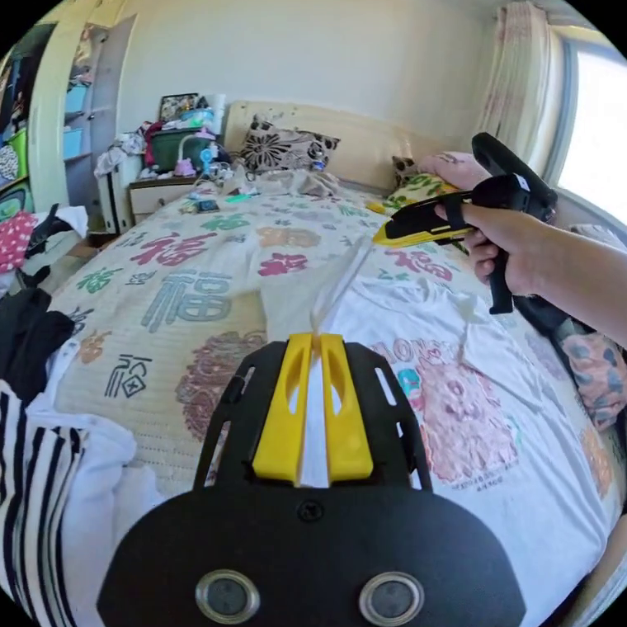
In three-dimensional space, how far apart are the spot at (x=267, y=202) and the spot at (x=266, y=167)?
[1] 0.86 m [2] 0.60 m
[2] 0.60 m
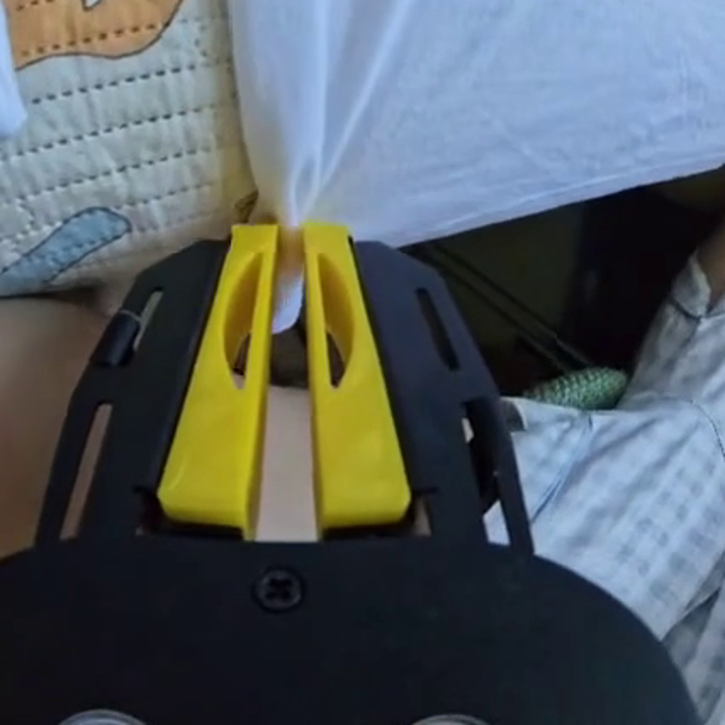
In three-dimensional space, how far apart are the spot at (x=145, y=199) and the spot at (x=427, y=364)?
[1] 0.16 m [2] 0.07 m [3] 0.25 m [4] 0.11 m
[4] 0.11 m
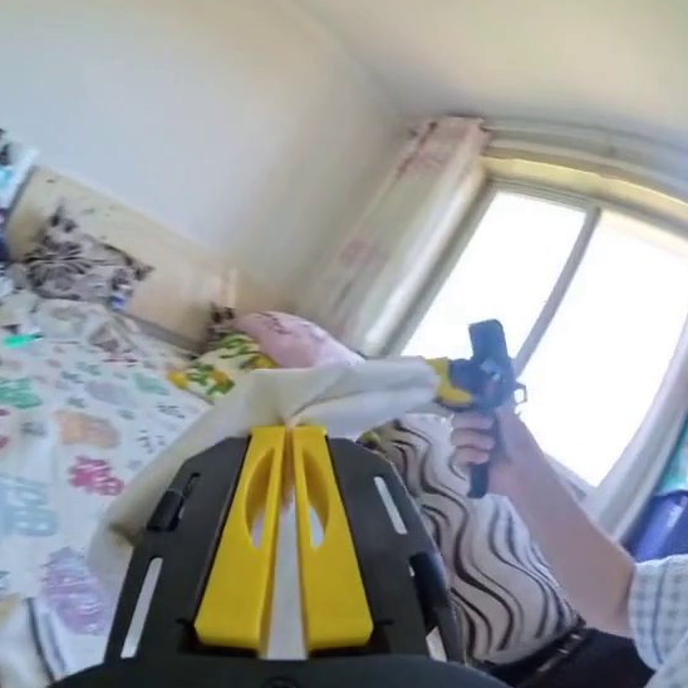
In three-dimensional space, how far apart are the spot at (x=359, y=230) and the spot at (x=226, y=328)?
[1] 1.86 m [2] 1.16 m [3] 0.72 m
[2] 1.16 m
